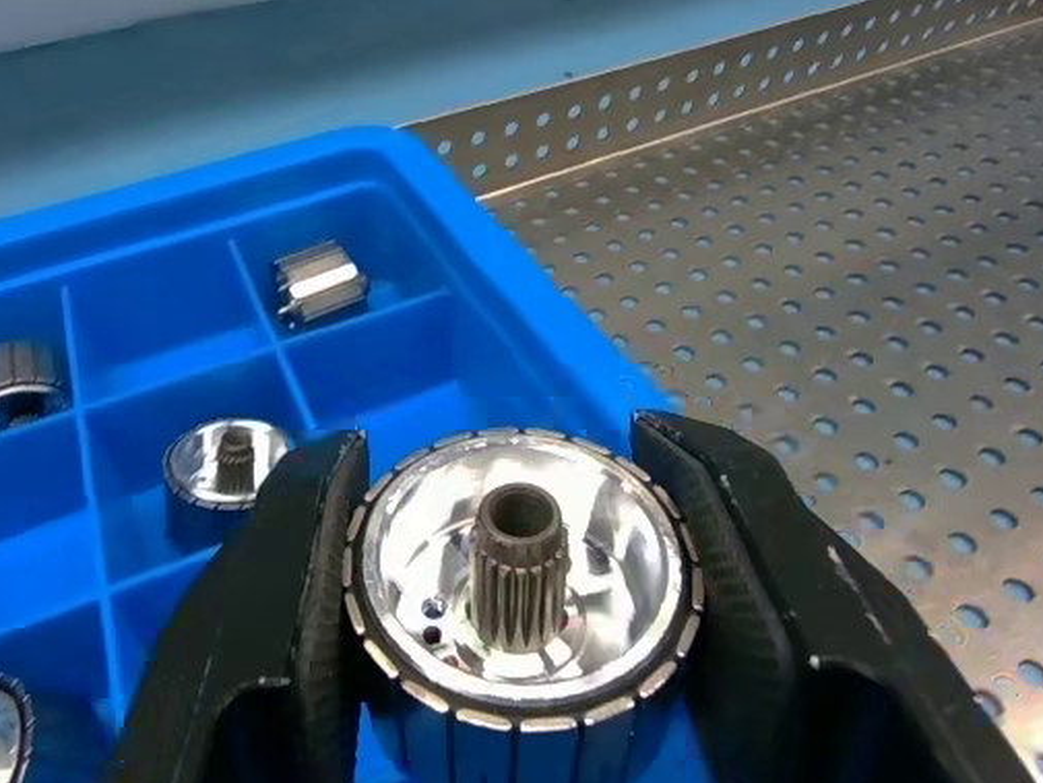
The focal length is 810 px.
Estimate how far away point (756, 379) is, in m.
0.243
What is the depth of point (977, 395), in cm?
23.5
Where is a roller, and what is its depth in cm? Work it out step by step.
Pixel: (519, 610)
Edge pixels: (352, 625), (699, 625)
Size in pixels = 699 − 352 = 347 px
Physical size ≈ 3.3 cm
Distance = focal length × physical size ÷ size in pixels = 810 × 3.3 ÷ 347 = 7.7 cm
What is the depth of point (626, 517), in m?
0.084
